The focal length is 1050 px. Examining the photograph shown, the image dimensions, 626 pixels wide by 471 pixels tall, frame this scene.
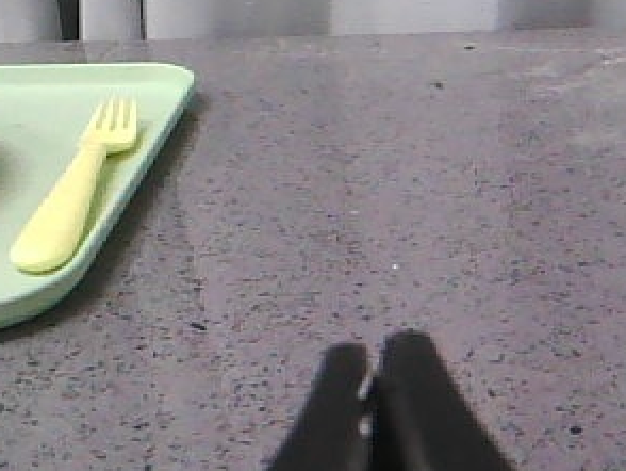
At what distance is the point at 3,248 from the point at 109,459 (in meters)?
0.14

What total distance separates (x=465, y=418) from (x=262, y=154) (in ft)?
1.26

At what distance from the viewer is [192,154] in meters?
0.48

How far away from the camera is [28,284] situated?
1.208 feet

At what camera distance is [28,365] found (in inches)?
12.91

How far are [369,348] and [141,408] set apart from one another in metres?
0.07

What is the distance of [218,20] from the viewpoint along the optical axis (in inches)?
26.69

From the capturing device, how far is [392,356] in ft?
0.36

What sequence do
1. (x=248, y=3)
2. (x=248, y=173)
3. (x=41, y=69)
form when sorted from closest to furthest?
(x=248, y=173) < (x=41, y=69) < (x=248, y=3)

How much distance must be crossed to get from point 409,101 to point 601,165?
0.408ft

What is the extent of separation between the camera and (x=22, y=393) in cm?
31.4

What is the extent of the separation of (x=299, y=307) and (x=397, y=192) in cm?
9.7

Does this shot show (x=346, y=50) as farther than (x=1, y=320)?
Yes

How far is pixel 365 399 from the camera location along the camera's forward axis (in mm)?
99

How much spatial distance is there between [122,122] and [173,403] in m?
0.23

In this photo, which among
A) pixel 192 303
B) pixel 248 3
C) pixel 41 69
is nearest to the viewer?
pixel 192 303

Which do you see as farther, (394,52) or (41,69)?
(394,52)

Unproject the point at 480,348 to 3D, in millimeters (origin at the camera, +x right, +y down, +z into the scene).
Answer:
(50, 34, 318)

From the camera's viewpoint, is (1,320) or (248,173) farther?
(248,173)

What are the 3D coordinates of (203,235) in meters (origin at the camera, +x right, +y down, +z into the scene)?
(-0.041, 0.000, 0.400)

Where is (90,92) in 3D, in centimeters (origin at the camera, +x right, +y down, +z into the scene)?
(-11.8, -7.6, 56.2)

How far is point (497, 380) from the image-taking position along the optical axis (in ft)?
0.99

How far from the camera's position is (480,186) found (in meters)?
0.43
